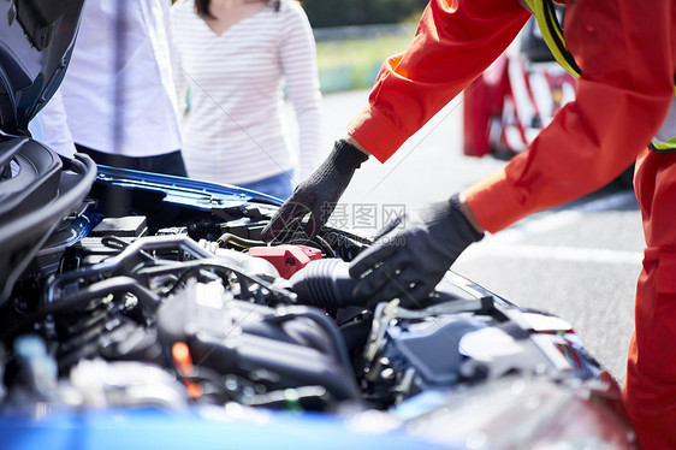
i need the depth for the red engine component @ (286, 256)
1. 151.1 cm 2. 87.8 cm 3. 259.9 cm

1.

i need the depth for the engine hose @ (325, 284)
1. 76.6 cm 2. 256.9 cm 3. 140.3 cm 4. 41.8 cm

3.

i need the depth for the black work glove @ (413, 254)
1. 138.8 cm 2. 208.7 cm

1.

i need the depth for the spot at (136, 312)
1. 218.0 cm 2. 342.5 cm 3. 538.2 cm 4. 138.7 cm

4.

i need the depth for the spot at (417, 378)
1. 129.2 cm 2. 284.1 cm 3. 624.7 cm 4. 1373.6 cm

1.

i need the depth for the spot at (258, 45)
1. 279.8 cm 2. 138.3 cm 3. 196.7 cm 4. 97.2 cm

3.

